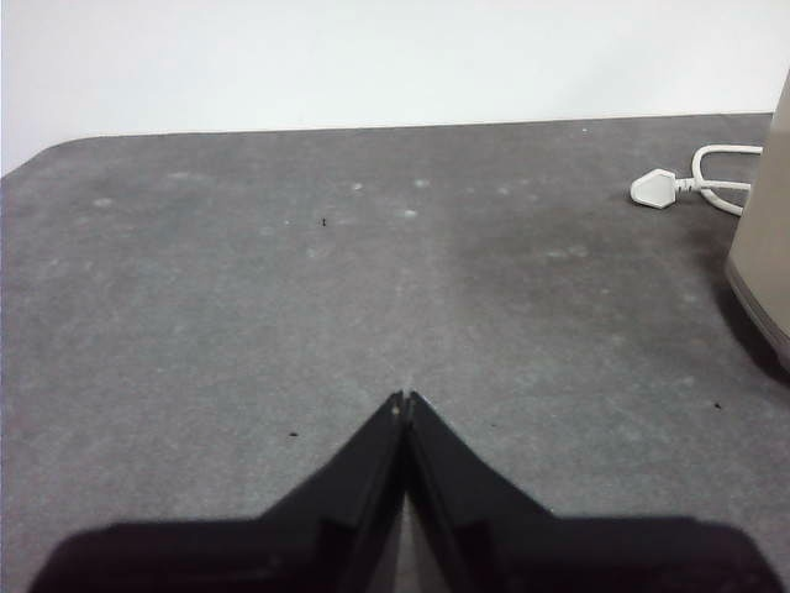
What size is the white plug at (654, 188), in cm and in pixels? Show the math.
True span: about 3.4 cm
Edge pixels: (654, 169), (654, 208)
Span in pixels = 208 - 169 = 39 px
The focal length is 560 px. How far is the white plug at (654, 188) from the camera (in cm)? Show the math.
Depth = focal length * true span / span in pixels = 560 * 3.4 / 39 = 48.8 cm
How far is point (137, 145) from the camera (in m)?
0.666
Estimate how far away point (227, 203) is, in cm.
52.1
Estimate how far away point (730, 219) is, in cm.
48.0
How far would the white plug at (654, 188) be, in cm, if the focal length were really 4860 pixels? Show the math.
Depth = focal length * true span / span in pixels = 4860 * 3.4 / 39 = 423.7 cm
